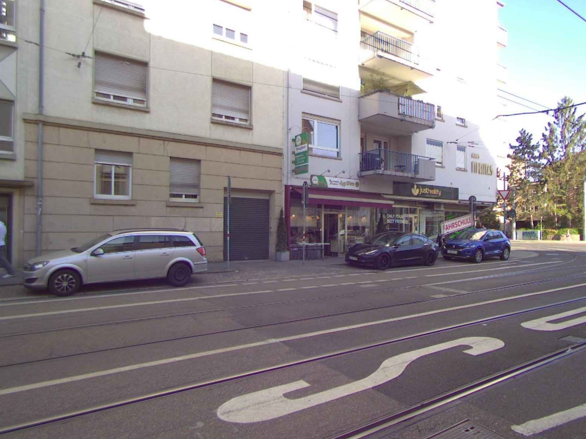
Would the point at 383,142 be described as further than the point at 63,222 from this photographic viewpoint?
Yes

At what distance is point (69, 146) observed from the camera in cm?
1228

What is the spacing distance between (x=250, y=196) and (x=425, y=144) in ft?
39.1

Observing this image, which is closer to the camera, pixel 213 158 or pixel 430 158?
pixel 213 158

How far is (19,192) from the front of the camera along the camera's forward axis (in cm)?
1159

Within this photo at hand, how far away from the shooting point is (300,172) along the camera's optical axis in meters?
17.3

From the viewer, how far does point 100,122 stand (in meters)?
12.7

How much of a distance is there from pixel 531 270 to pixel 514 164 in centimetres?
5406

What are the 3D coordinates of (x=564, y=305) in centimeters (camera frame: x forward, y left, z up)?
(703, -517, -157)

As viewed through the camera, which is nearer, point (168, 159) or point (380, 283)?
point (380, 283)

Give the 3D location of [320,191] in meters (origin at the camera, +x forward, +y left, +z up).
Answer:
(17.45, -1.29, 1.26)

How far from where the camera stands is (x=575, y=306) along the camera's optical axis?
6.81m

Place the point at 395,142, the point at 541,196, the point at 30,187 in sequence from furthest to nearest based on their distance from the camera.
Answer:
the point at 541,196 → the point at 395,142 → the point at 30,187

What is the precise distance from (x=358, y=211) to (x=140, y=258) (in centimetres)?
1298

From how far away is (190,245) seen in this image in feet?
34.7

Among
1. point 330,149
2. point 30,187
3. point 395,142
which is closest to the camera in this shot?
point 30,187

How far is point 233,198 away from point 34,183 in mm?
6871

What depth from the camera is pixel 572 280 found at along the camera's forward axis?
9.98 meters

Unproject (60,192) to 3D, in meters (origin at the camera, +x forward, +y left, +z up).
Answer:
(12.17, 7.49, 0.85)

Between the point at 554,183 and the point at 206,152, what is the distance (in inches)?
2206

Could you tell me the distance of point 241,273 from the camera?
39.6ft

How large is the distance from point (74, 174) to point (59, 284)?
15.9 feet

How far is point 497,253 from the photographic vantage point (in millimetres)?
19255
